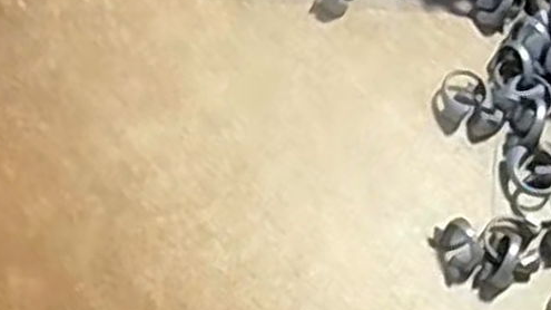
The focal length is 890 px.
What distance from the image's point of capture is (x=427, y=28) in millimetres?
425

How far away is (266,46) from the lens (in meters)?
0.418

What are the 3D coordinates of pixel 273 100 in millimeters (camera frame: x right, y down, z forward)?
(-1, -25, 407)

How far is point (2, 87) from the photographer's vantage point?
39.8 cm

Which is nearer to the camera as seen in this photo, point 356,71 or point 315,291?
point 315,291

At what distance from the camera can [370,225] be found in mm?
384

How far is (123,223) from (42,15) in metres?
0.112

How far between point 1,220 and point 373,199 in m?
0.160

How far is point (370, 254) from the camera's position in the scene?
14.94 inches

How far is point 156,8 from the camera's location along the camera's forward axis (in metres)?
0.420

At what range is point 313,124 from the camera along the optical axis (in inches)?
15.87

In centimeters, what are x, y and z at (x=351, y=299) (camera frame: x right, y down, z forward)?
(3.1, 6.0, 37.2)

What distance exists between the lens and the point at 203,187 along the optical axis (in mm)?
388

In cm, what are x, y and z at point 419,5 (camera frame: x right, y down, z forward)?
(6.9, -7.3, 43.0)

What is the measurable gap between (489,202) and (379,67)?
3.13 inches

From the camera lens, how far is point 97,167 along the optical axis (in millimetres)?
386

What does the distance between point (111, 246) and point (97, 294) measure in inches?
0.82

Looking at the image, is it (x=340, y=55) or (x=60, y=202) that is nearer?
(x=60, y=202)

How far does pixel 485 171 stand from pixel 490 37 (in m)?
0.068

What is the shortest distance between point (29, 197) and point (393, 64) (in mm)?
176
